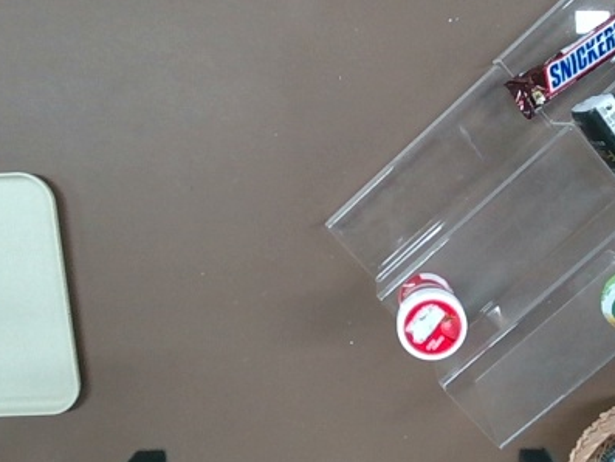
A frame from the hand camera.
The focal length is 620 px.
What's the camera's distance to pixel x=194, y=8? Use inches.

Around 23.7 in.

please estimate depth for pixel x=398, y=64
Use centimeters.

It's roughly 58.5 cm from the lens.

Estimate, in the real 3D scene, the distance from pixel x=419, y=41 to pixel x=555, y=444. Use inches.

approx 17.7 in

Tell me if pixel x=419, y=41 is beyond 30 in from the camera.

no

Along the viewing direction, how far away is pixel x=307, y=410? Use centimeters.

64.6 cm from the camera.

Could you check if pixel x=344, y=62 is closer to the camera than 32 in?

yes

